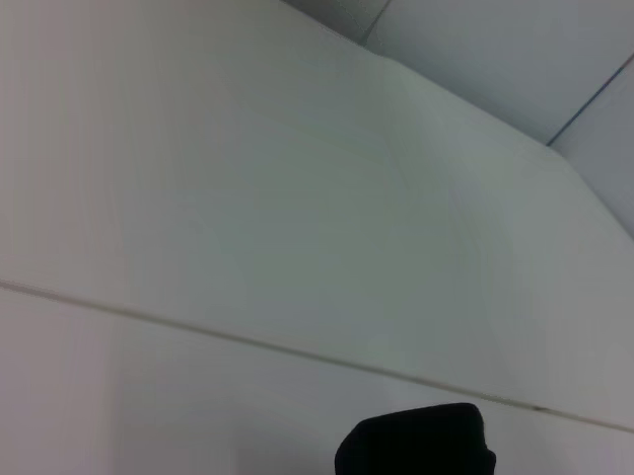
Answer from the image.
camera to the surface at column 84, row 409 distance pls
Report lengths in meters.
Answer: approximately 0.23 m
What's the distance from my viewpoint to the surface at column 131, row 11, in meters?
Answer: approximately 0.50 m
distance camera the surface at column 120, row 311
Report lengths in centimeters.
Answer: approximately 27 cm
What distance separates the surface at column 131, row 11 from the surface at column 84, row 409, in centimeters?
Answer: approximately 37 cm
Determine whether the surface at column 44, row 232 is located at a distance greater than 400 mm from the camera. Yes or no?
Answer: no
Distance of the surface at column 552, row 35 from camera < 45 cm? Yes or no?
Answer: no
